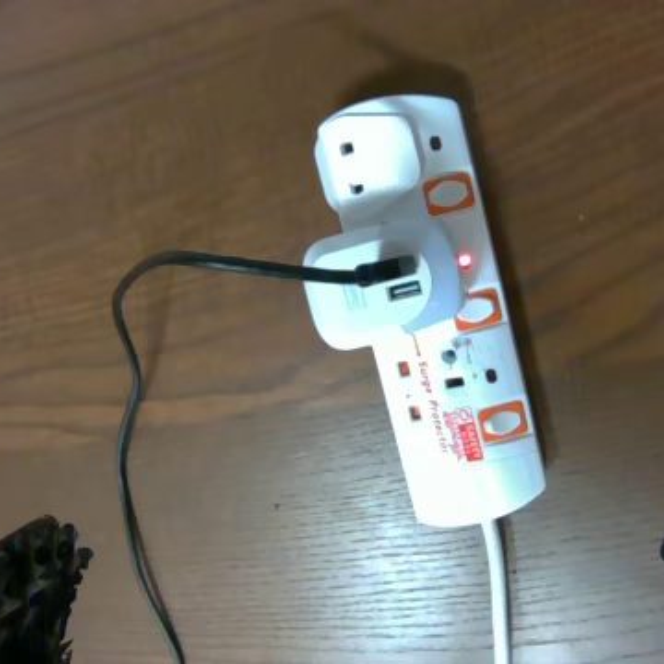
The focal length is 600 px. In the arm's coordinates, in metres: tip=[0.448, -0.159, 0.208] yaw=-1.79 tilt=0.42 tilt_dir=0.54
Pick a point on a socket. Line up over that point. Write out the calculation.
Socket: pixel (450, 314)
Where the gripper would land: (472, 354)
Offset right in the picture: about -0.007 m
Offset up in the picture: about 0.020 m
Picture right, in the arm's axes = (cos(yaw), sin(yaw)) = (cos(-1.79), sin(-1.79)) = (-0.217, -0.976)
Picture up, in the arm's axes = (-sin(yaw), cos(yaw)) = (0.976, -0.217)
Move = offset right * picture right + offset up * picture up = -0.007 * (-0.217, -0.976) + 0.020 * (0.976, -0.217) = (0.021, 0.002) m
New position = tip + move = (0.448, -0.159) + (0.021, 0.002) = (0.469, -0.157) m
Distance to move = sqrt(0.021^2 + 0.002^2) = 0.021 m
Already lined up (within 0.02 m)? 0.021 >= 0.02, so no
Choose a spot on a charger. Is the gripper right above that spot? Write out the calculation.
Charger: pixel (135, 371)
Where the gripper would land: (472, 354)
Offset right in the picture: about -0.204 m
Offset up in the picture: about -0.027 m
Picture right, in the arm's axes = (cos(yaw), sin(yaw)) = (cos(-1.79), sin(-1.79)) = (-0.217, -0.976)
Picture up, in the arm's axes = (-sin(yaw), cos(yaw)) = (0.976, -0.217)
Move = offset right * picture right + offset up * picture up = -0.204 * (-0.217, -0.976) + (-0.027) * (0.976, -0.217) = (0.018, 0.205) m
New position = tip + move = (0.448, -0.159) + (0.018, 0.205) = (0.466, 0.046) m
Distance to move = sqrt(0.018^2 + 0.205^2) = 0.206 m
Lined up (within 0.02 m)? 0.206 >= 0.02, so no
